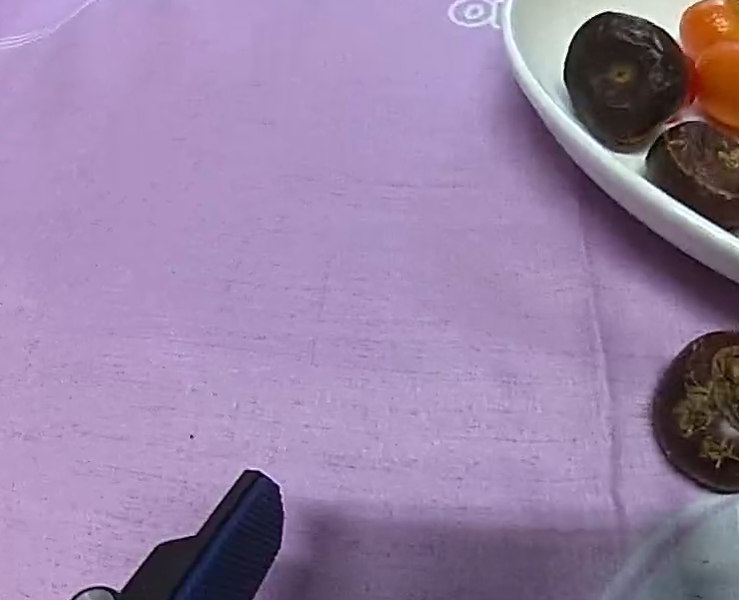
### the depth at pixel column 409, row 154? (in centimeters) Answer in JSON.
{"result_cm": 21.3}

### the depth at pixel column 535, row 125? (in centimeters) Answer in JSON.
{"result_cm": 22.1}

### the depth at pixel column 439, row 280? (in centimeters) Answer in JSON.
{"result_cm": 18.0}

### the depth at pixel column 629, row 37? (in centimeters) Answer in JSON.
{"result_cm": 18.3}

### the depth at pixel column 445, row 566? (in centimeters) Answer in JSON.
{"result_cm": 13.2}

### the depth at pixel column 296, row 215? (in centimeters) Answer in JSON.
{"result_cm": 19.9}

